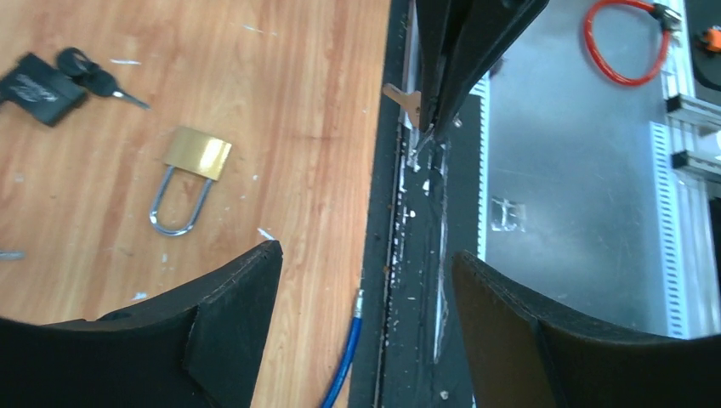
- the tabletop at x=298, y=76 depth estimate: 0.46 m.
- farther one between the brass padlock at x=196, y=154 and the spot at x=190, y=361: The brass padlock at x=196, y=154.
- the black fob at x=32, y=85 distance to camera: 0.34 m.
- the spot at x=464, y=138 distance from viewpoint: 0.51 m.
